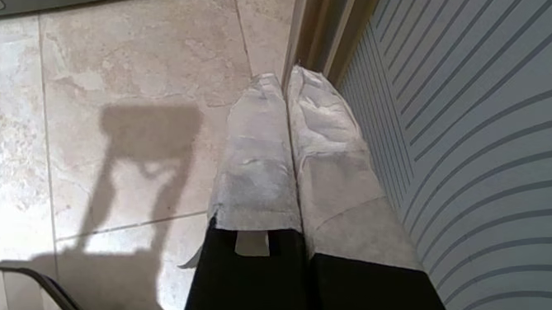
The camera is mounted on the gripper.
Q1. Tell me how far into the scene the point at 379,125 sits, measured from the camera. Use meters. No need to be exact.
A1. 0.43

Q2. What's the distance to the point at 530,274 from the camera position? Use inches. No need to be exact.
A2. 10

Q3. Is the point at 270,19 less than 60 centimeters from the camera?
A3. No.

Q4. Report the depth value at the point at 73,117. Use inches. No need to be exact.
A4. 33

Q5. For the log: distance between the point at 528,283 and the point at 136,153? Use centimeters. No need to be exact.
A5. 65

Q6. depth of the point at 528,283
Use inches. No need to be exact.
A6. 10

